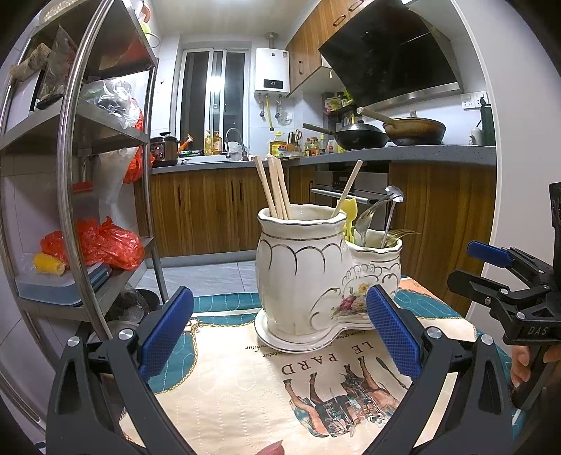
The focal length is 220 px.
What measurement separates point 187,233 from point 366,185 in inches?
51.08

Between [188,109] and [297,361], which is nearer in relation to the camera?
[297,361]

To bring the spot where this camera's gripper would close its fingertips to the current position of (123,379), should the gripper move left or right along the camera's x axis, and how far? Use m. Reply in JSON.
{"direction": "left", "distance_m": 0.048}

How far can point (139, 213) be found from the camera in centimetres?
139.8

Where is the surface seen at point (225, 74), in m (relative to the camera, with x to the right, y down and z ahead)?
(-0.569, -1.718, 1.878)

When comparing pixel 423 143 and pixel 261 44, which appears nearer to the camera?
pixel 423 143

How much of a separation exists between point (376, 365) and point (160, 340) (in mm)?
215

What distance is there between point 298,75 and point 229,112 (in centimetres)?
83.0

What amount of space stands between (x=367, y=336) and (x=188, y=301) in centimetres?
22.7

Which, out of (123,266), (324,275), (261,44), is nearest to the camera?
(324,275)

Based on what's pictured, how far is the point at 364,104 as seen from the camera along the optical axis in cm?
130.0

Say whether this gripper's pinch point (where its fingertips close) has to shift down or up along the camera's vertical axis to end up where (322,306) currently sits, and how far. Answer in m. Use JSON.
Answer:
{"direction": "down", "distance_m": 0.035}

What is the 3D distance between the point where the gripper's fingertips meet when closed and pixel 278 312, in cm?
7.7

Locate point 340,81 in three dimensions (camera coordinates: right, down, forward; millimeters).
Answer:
(524, -1231, 1426)

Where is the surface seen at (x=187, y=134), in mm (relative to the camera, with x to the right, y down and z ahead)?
(-931, -984, 1949)

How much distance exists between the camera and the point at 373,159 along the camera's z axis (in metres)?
0.674

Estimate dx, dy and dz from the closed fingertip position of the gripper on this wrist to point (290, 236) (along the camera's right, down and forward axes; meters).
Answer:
(0.010, -0.029, 0.045)

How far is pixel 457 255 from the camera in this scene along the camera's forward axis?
0.409m

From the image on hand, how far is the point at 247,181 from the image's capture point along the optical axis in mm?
1574

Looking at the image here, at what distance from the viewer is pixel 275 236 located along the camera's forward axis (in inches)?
7.19

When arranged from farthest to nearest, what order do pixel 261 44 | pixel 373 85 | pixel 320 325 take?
pixel 261 44 → pixel 373 85 → pixel 320 325

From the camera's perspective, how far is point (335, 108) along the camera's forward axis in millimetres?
1597

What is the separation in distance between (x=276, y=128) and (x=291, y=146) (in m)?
0.288

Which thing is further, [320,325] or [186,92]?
[186,92]

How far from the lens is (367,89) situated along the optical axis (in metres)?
1.155

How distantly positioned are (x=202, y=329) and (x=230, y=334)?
37 mm

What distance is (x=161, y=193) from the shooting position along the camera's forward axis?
1.411 m
